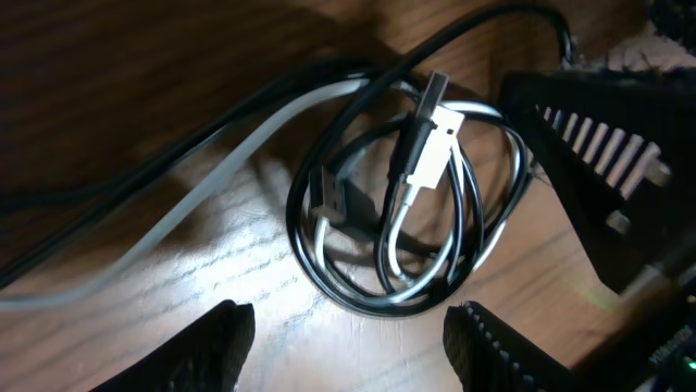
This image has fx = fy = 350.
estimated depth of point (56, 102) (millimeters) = 86
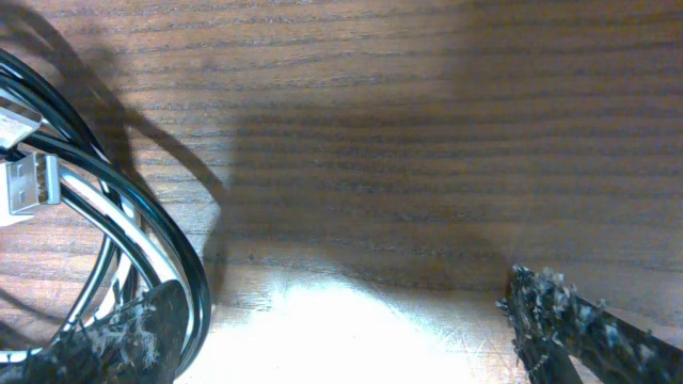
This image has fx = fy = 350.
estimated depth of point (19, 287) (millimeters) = 113
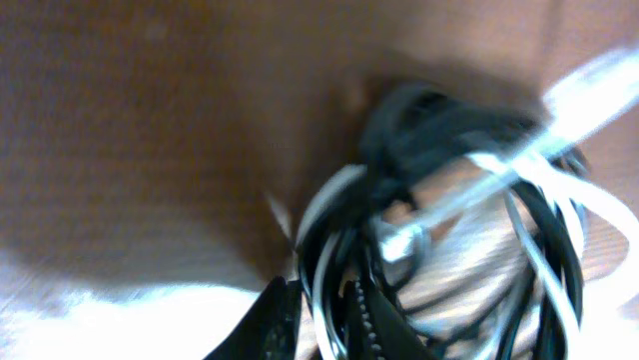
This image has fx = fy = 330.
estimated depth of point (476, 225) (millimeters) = 120
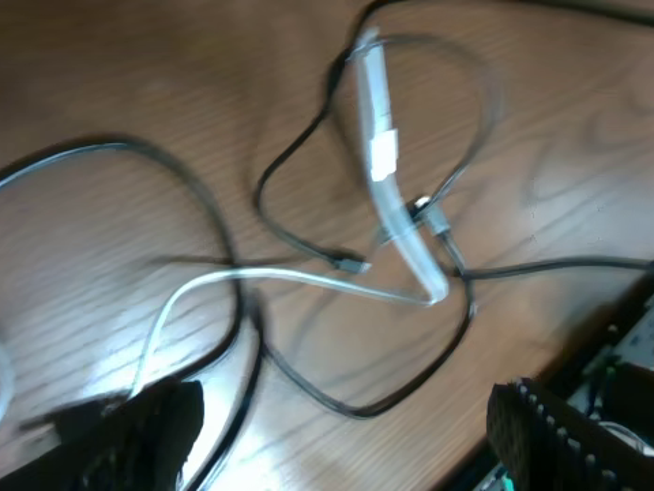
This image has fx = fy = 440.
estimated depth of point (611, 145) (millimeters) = 405
